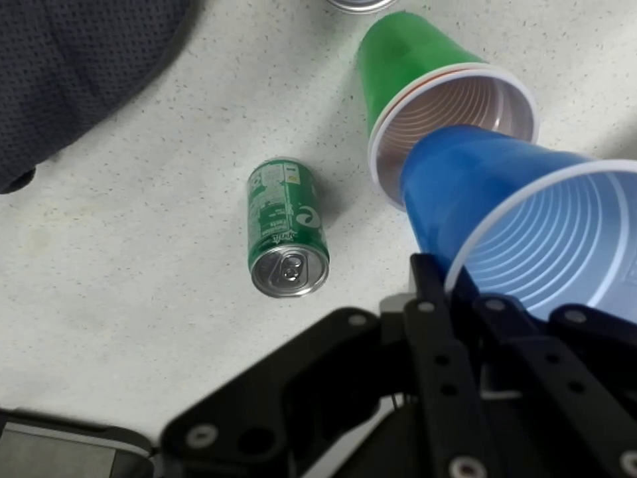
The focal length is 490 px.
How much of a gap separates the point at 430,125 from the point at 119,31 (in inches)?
6.89

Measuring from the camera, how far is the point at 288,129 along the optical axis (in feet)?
1.253

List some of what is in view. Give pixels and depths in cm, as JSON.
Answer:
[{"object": "green cup", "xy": [405, 56], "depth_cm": 25.7}, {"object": "green can", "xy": [283, 205], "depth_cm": 35.4}, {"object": "blue cup", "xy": [481, 164], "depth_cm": 16.3}]

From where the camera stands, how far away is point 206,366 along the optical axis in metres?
0.601

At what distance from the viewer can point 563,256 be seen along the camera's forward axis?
197mm

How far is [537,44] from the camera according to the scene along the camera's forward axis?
352 millimetres

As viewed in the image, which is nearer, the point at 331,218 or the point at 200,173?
the point at 200,173

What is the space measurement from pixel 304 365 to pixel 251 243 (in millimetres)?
250

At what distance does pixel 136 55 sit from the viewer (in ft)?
0.905

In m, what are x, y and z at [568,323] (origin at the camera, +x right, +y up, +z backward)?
(0.061, -0.021, -0.115)

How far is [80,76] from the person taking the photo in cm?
27.9

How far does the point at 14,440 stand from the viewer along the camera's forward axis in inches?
22.54

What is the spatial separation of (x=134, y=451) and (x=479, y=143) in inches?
25.63

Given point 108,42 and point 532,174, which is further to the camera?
point 108,42

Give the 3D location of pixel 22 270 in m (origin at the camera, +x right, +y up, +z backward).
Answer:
(-0.266, -0.029, -0.456)

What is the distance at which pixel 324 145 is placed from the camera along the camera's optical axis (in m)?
0.396

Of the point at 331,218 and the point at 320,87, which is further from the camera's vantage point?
the point at 331,218

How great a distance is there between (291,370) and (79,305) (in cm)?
45.9
